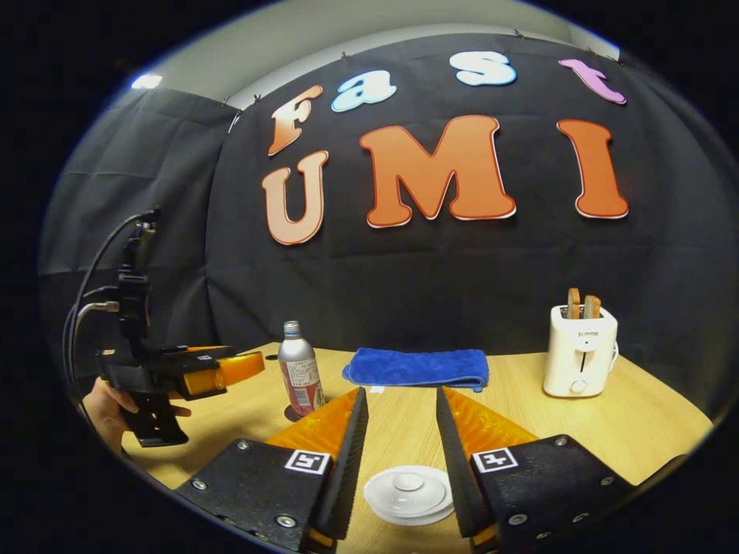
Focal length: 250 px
estimated 3D distance, pixel x=404, y=241 to pixel x=275, y=261 (centimetres)	41.8
excess range of pixel x=275, y=261 relative to pixel x=496, y=248 (centimetres)	26.5
pixel x=352, y=258 depth value (centimetres)	61.8
depth reading for pixel x=352, y=312 (centimetres)	64.4
